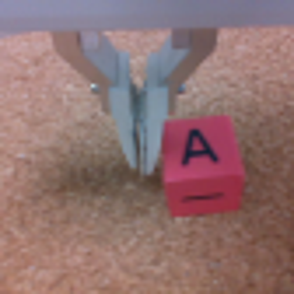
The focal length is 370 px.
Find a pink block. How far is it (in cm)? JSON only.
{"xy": [204, 173], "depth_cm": 16.0}
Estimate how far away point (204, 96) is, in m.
0.235
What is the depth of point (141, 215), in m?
0.190
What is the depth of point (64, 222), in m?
0.193
